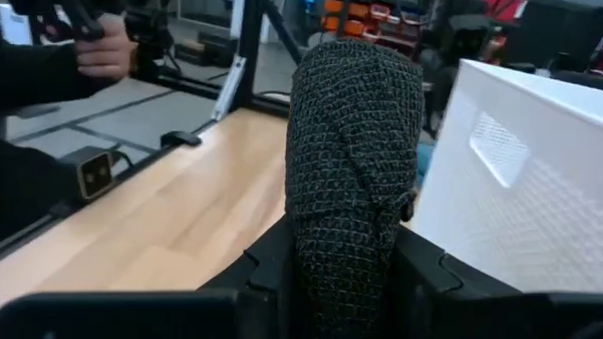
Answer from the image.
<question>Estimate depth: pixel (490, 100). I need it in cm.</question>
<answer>22.7 cm.</answer>
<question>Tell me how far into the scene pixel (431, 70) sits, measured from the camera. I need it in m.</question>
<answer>0.454 m.</answer>
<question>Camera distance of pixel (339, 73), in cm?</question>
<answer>8.7 cm.</answer>
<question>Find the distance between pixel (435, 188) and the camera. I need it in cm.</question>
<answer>31.3 cm.</answer>
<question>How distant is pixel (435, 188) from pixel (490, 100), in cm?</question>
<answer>10.9 cm.</answer>
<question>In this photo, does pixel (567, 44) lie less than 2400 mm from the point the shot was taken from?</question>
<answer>Nope.</answer>
